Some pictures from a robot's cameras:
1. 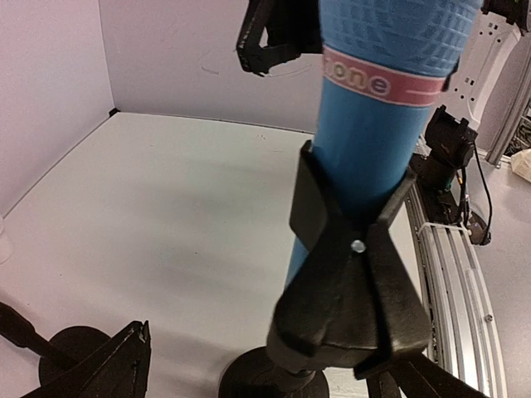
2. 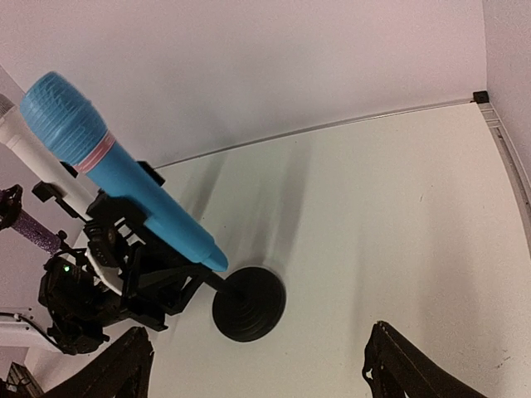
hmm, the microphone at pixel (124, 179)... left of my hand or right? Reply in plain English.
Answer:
Left for the microphone at pixel (124, 179).
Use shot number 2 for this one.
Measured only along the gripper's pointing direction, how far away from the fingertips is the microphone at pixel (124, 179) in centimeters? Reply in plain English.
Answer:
About 11.6cm, forward only.
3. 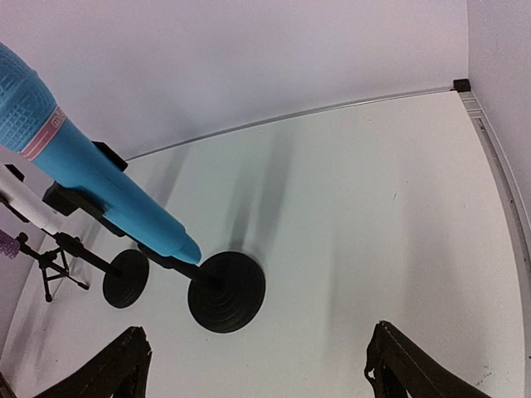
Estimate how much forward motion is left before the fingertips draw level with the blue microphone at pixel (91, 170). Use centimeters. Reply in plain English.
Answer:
That'd be 8.3cm.
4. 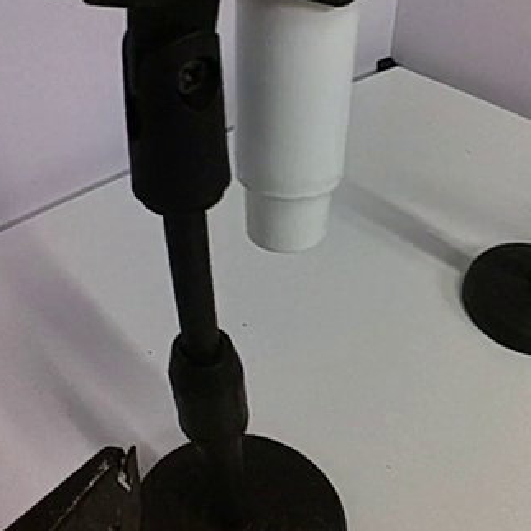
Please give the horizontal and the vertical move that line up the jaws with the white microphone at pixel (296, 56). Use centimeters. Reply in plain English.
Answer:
About 1.2cm to the left and 6.1cm up.
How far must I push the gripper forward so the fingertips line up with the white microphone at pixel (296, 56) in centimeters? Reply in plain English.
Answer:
7.3cm in the pointing direction.
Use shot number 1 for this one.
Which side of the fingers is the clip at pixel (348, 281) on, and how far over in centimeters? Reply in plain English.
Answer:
About 2.2cm to the right.
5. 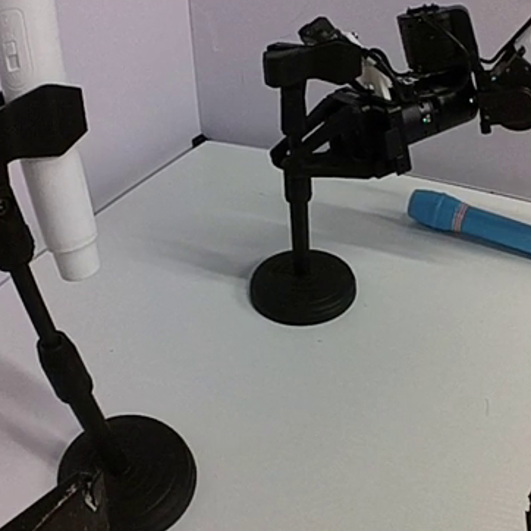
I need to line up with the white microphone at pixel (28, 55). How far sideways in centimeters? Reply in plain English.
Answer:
13.3cm to the left or so.
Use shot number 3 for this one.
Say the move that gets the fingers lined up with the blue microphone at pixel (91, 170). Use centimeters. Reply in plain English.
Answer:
9.9cm to the left and 3.7cm up.
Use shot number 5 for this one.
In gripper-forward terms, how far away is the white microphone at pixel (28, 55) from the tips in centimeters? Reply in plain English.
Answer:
14.8cm along the approach axis.
